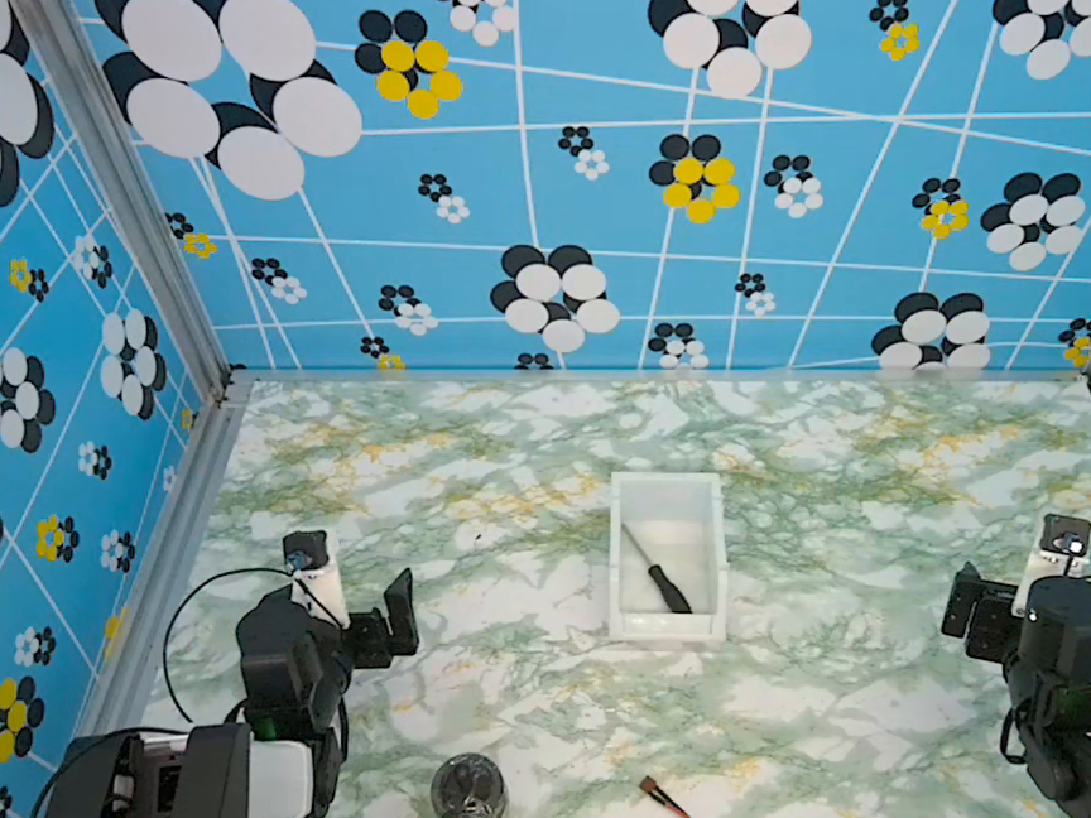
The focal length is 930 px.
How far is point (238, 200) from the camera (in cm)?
106.6
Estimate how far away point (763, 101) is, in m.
0.98
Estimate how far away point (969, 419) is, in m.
1.18
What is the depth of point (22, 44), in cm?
86.8
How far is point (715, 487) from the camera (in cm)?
101.3
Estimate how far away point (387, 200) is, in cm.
107.3
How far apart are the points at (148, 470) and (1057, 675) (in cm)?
100.9
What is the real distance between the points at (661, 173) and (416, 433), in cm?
43.4
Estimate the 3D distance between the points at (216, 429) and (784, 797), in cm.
82.7
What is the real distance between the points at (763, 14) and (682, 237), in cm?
27.1
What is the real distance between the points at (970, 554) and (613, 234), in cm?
55.6
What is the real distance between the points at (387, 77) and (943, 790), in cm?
89.5
